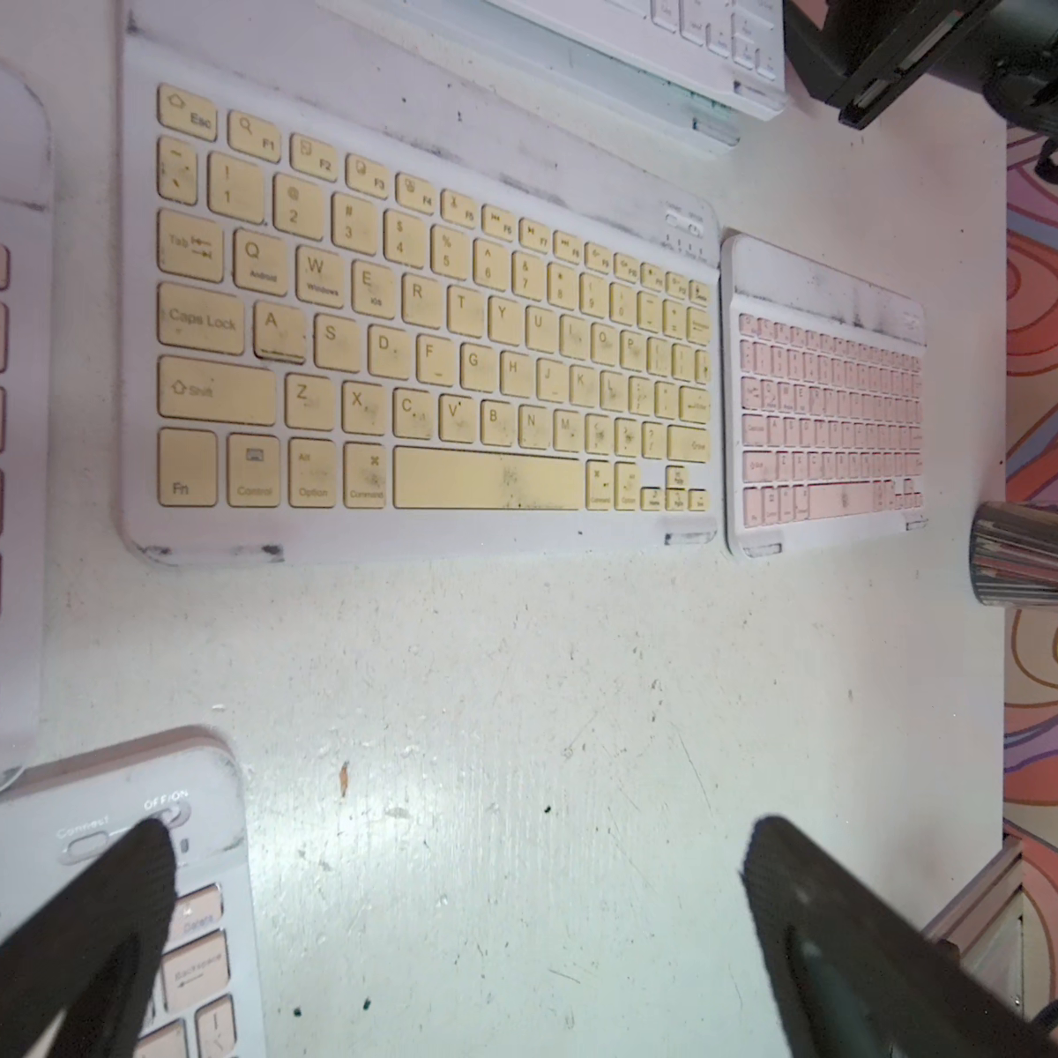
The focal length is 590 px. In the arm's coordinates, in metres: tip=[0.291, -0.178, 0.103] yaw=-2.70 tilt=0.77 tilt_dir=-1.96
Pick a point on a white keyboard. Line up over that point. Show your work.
White keyboard: pixel (423, 365)
Spot straight below the gripper: (273, 717)
Error right in the image ≈ 0.046 m
Error up in the image ≈ 0.100 m
Image right, in the arm's axes = (cos(yaw), sin(yaw)) = (cos(-2.70), sin(-2.70)) = (-0.904, -0.427)
Image up, in the arm's axes = (-sin(yaw), cos(yaw)) = (0.427, -0.904)
Move = error right · image right + error up · image up = 0.046 · (-0.904, -0.427) + 0.100 · (0.427, -0.904) = (0.001, -0.110) m
Goal = tip + move = (0.291, -0.178) + (0.001, -0.110) = (0.292, -0.288) m
Distance to move = √(0.001² + (-0.110)²) = 0.110 m
Lined up before moving (within 0.02 m)? 0.110 ≥ 0.02, so no
